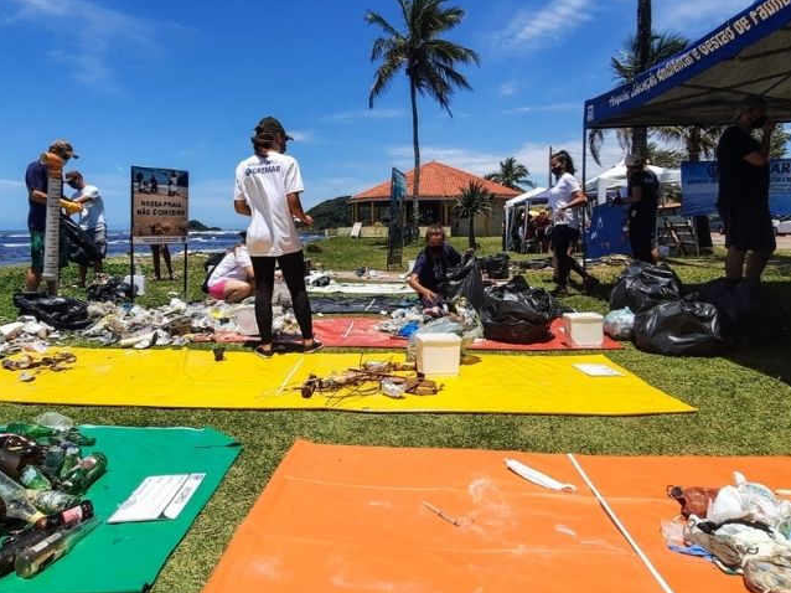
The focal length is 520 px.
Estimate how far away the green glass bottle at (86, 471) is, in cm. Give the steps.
Edge pixels: (66, 492), (103, 454)
Physical size: about 23.9 cm
Apparent size = sqrt((103 - 66)^2 + (492 - 454)^2) = 53 px
Distance = focal length * physical size / apparent size = 520 * 23.9 / 53 = 234.5 cm
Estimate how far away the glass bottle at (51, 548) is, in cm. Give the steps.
Edge pixels: (15, 572), (95, 519)
Physical size: about 33.8 cm
Apparent size = sqrt((95 - 15)^2 + (572 - 519)^2) = 96 px
Distance = focal length * physical size / apparent size = 520 * 33.8 / 96 = 183.1 cm
